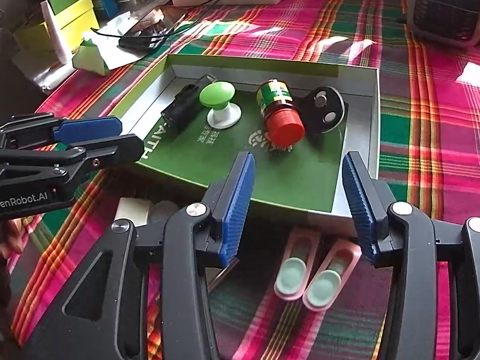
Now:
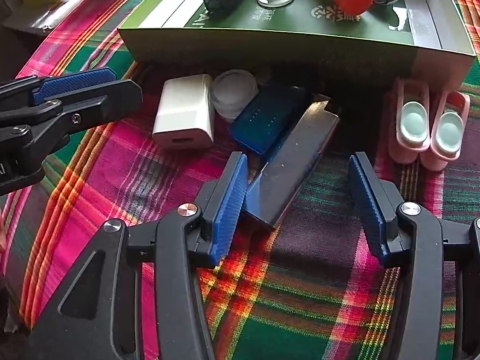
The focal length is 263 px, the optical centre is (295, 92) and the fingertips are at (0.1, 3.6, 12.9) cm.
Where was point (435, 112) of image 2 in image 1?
[318, 266]
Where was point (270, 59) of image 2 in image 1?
[193, 197]
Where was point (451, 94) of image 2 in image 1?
[341, 250]
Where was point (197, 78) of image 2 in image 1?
[141, 202]
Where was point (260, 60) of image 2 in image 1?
[189, 195]
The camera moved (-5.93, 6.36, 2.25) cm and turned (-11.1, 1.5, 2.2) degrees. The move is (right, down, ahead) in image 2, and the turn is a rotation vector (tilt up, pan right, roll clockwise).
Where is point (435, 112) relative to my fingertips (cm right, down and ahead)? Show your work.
Match in image 1: (318, 266)
Lens distortion: noticeable, but triangulation still works here
With the camera's turn undone = (318, 266) rotated by (11.1, -1.5, -2.2) degrees = (314, 199)
Disparity in x = 314 - 435 = -121 px
Pixels from centre = 314 - 295 = 19 px
Depth = (focal length * move right - pixels from centre * move ahead) / disparity = (263 * (-5.93) - 19 * 2.25) / (-121) = (-1559.59 - 42.75) / (-121) = -1602.34 / (-121) = 13.2 cm
Right of the camera ≈ 7.8 cm
Down from the camera ≈ 1.1 cm
From the fingertips = (right, down, depth) - fingertips = (7.8, 1.1, 13.2) - (0.1, 3.6, 12.9) = (7.7, -2.5, 0.3) cm
Between the fingers? no
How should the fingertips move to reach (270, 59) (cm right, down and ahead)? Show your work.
Match in image 1: (193, 197)
Lens distortion: too large to triangulate
Estimated depth ≈ 15.7 cm
Right of the camera = (x - centre x) * depth / focal length = (270 - 295) * 15.7 / 263 = -1.5 cm
Down from the camera = (y - centre y) * depth / focal length = (59 - 92) * 15.7 / 263 = -2.0 cm
From the fingertips = (right, down, depth) - fingertips = (-1.5, -2.0, 15.7) - (0.1, 3.6, 12.9) = (-1.6, -5.6, 2.8) cm
Between the fingers? no
